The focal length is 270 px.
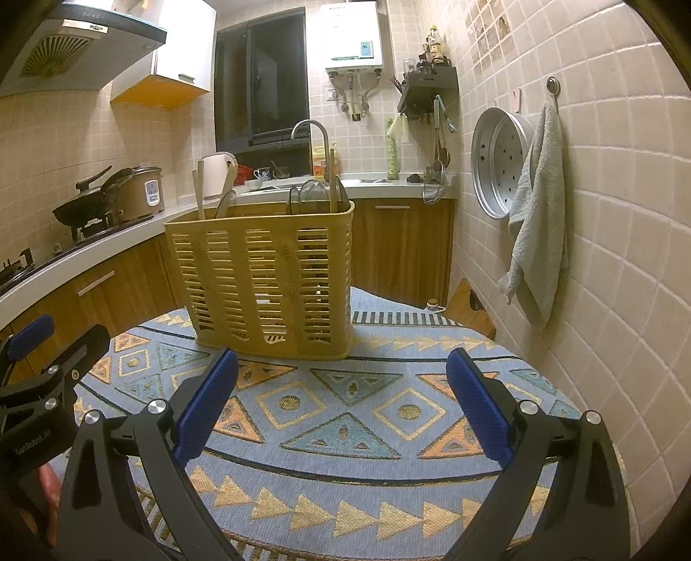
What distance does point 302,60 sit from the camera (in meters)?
1.294

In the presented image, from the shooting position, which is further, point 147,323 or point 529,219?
point 529,219

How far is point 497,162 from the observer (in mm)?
559

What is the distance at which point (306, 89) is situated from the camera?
1.359m

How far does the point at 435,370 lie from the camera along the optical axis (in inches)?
9.47

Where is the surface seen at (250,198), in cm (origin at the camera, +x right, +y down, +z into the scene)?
(-41.7, -36.8, 108.4)

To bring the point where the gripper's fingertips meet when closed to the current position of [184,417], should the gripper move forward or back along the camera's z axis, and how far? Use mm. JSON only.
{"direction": "back", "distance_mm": 67}

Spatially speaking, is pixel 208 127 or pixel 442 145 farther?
pixel 208 127

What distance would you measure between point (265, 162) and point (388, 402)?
1.771 metres

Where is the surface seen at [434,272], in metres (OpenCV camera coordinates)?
(0.406, -0.039, 1.160)

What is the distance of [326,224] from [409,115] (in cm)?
114.7

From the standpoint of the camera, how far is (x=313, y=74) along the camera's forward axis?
1.297 metres

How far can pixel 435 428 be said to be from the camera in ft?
0.589

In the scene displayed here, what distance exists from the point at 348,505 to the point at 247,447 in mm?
87

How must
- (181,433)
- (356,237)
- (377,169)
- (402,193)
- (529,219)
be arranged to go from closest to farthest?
(181,433)
(529,219)
(402,193)
(356,237)
(377,169)

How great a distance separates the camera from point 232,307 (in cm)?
24.6

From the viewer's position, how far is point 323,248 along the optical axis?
213mm

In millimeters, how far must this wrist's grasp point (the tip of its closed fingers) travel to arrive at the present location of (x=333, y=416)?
100

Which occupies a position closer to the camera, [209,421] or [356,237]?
[209,421]

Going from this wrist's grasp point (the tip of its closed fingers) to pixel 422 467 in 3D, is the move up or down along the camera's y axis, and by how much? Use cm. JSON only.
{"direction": "down", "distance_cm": 9.5}

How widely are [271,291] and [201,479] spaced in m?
0.173

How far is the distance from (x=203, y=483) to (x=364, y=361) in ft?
0.619

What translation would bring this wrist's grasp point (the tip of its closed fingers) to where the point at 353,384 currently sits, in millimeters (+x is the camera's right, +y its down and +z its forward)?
(7, 58, 100)

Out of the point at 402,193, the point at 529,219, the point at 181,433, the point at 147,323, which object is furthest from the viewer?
the point at 402,193

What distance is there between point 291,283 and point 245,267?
4.4 centimetres

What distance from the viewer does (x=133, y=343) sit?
0.868ft

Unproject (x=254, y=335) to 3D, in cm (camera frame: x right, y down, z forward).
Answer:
(-9.2, 5.5, 25.6)
